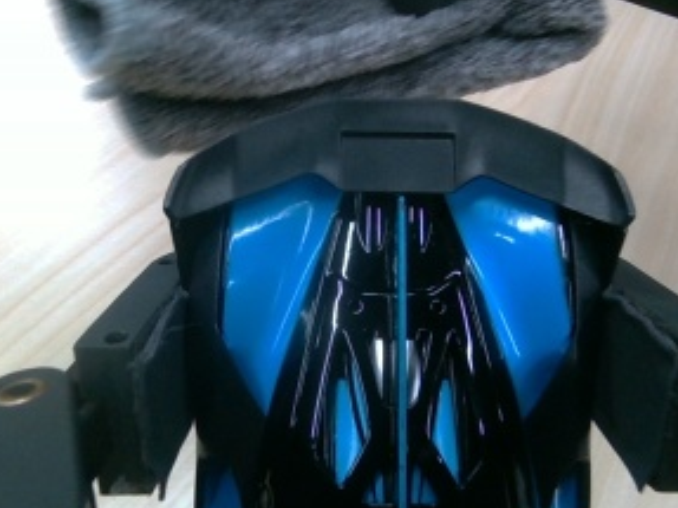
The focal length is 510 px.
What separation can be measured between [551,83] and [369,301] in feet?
1.01

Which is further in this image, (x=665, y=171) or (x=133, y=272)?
(x=665, y=171)

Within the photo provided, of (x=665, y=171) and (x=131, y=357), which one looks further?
(x=665, y=171)

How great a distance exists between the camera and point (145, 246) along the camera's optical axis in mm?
229

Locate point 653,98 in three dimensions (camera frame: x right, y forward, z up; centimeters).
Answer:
(20.2, 32.8, 10.0)

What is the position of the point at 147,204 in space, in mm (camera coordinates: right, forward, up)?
(-91, 243, 24)

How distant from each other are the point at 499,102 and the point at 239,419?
0.28m

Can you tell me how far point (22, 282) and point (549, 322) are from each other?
21.5 cm

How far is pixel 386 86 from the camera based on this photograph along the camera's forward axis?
0.15 meters

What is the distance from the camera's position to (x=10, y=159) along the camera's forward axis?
0.830 ft

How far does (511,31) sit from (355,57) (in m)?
0.04

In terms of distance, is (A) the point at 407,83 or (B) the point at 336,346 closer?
(B) the point at 336,346

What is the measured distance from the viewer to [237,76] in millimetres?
133

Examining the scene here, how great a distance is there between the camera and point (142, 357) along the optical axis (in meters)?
0.06

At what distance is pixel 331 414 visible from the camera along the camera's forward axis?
7.3cm

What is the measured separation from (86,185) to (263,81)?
15.0cm

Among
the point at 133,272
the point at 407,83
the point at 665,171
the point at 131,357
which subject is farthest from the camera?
the point at 665,171

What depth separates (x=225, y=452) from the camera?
76mm

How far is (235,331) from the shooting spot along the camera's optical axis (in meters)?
0.07

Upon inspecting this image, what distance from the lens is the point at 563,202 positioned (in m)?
0.07

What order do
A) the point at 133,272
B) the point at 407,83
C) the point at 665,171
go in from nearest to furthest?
the point at 407,83 → the point at 133,272 → the point at 665,171

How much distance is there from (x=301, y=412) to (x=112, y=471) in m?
0.03

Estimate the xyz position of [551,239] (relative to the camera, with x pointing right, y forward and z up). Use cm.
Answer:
(3.1, 7.4, 0.2)
